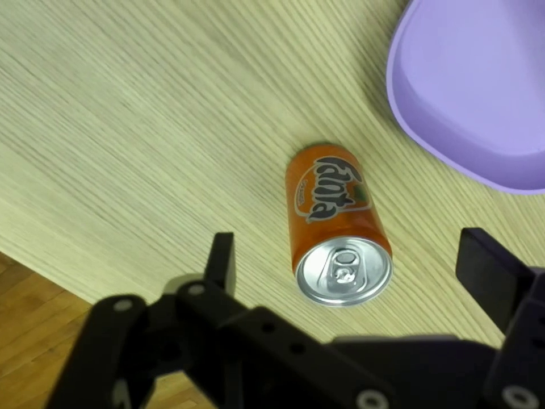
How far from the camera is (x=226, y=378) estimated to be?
98 millimetres

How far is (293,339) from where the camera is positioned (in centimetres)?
8.6

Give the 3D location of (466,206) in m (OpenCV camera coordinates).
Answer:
(0.155, 0.002, 0.333)

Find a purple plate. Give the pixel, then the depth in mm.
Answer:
[504,114], 284 mm

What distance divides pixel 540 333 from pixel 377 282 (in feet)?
0.486

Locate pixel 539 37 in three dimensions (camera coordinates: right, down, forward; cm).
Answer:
(16.3, -10.2, 25.4)

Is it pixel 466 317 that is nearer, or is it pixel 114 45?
pixel 114 45

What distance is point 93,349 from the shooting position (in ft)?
0.296

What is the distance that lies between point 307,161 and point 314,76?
56mm

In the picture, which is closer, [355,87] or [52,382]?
[355,87]

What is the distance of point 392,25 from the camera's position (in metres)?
0.252

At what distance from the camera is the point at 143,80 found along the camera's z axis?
26.8cm

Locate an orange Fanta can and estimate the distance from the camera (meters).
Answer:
(330, 190), 0.246 meters

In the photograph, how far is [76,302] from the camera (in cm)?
144.1

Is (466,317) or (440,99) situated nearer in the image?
(440,99)

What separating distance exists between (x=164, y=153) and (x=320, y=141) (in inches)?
4.46

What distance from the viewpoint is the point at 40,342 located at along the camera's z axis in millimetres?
1573

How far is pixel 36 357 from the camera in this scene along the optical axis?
162.6cm

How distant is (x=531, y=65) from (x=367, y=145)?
11.2 centimetres
